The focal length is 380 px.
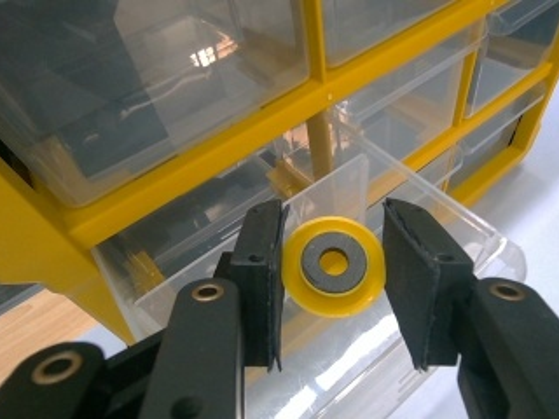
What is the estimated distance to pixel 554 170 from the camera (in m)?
0.38

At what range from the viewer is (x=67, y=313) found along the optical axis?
1.282 ft

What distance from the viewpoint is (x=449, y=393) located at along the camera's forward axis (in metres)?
0.27

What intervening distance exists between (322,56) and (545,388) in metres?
0.14

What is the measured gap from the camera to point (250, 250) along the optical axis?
7.8cm

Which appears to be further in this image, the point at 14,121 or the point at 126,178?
the point at 126,178

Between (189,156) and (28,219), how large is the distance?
5.9cm

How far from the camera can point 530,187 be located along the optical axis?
37.2 centimetres

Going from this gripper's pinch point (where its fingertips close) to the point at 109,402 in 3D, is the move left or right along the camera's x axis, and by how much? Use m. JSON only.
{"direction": "left", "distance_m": 0.041}

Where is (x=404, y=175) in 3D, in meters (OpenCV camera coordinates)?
(0.052, -0.014, 0.154)

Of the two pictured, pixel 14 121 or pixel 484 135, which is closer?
pixel 14 121

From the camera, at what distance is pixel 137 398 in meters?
0.06

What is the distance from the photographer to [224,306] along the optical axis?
66mm

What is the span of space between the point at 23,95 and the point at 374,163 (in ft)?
0.43

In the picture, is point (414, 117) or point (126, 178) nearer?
point (126, 178)

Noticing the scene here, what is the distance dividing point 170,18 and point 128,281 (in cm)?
10.0

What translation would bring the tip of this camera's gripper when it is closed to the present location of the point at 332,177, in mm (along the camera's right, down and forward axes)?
(9, -21, 50)

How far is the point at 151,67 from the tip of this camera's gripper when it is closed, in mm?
82

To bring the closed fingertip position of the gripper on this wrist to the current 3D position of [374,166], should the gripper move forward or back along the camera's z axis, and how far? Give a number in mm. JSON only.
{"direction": "forward", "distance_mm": 56}

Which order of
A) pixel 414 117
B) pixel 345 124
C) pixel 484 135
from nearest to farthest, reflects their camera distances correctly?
1. pixel 345 124
2. pixel 414 117
3. pixel 484 135

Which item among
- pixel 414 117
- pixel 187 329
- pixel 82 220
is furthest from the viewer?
pixel 414 117

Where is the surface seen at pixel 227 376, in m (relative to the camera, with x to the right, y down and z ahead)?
(-0.007, 0.023, 0.052)

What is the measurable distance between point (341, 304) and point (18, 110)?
0.358 feet

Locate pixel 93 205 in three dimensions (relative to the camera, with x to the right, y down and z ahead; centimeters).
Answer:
(-6.8, -0.2, 14.2)

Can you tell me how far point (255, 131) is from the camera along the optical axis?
16.1 cm

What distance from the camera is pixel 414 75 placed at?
0.655 feet

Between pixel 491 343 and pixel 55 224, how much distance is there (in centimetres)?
13.0
